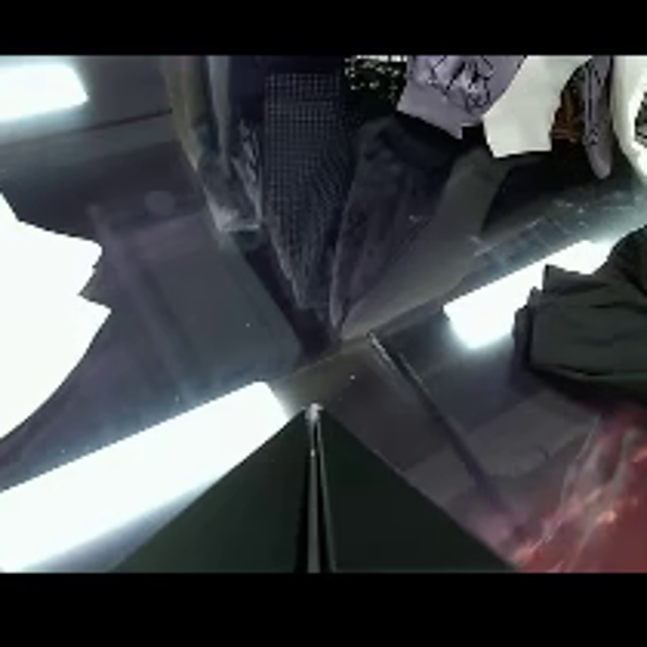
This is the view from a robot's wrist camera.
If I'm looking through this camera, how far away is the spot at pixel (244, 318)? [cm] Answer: Roughly 67.6cm from the viewpoint.
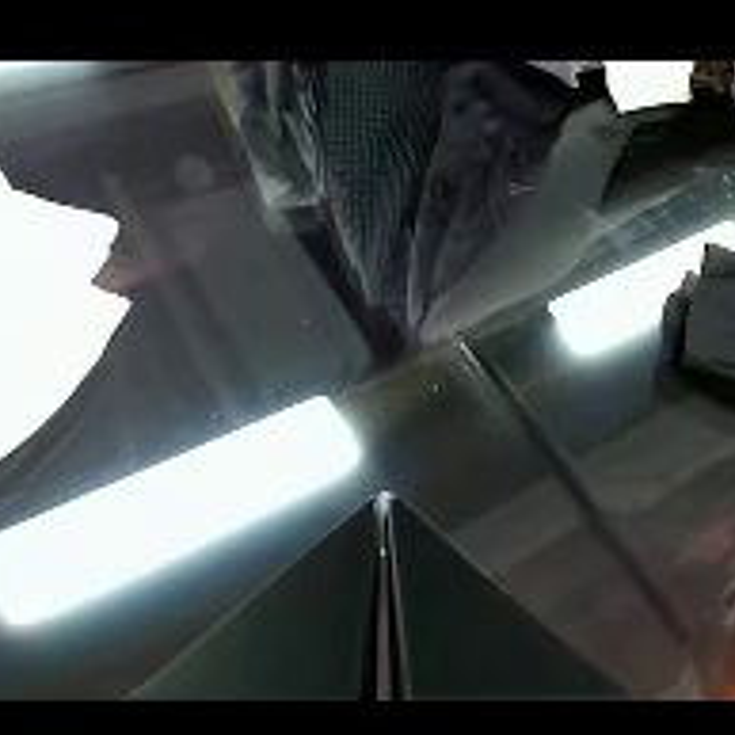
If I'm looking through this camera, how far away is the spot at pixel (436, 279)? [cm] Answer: Roughly 71.9cm from the viewpoint.
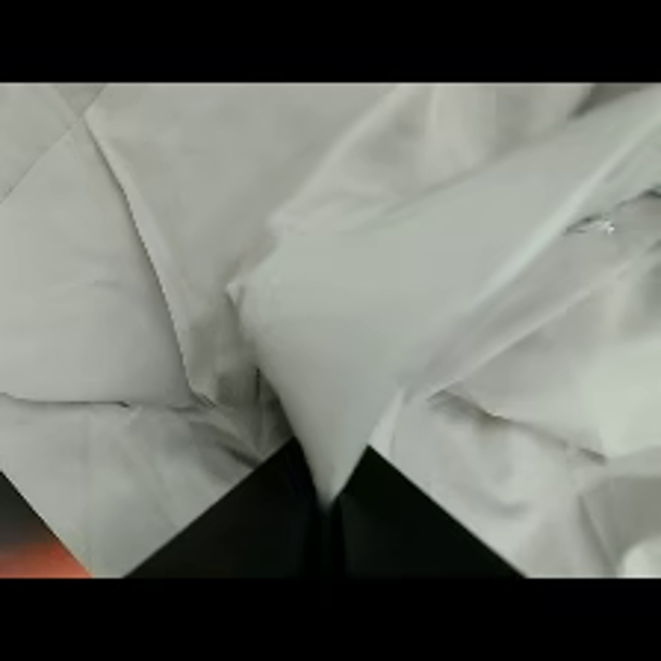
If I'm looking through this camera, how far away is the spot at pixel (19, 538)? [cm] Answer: Roughly 28.3cm from the viewpoint.
